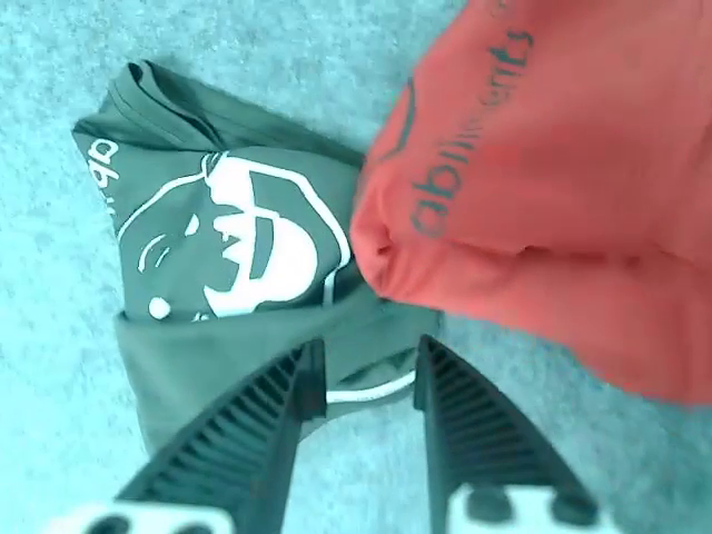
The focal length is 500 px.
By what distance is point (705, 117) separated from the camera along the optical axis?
192 mm

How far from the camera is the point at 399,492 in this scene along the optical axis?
26.9 centimetres

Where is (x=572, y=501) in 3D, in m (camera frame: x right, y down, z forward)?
(0.033, 0.035, 0.076)

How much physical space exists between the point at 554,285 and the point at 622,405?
0.092m

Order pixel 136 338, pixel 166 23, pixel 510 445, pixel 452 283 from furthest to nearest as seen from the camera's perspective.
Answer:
pixel 166 23, pixel 136 338, pixel 452 283, pixel 510 445

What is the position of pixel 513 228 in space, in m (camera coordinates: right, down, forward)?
(0.062, -0.016, 0.196)

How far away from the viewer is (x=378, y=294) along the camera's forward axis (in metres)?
0.221

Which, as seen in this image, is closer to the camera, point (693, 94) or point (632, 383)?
point (693, 94)

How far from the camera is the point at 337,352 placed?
22.8 cm

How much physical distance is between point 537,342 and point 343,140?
141 mm

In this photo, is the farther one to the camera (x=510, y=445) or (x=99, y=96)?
(x=99, y=96)

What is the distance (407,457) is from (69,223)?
8.84 inches

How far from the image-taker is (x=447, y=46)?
0.657ft

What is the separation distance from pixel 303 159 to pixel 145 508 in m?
0.170

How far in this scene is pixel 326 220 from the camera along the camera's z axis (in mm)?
219

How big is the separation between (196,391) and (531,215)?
0.171m

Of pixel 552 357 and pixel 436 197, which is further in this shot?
pixel 552 357

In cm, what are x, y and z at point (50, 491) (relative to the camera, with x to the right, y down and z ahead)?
(-18.0, 13.2, 29.9)

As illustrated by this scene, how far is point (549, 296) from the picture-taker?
204 mm

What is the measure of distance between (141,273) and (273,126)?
0.097 m

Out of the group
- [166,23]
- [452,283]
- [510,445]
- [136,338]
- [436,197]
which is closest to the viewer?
[510,445]

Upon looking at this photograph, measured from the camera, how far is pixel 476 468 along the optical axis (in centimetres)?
8.6

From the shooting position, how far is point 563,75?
0.193 meters
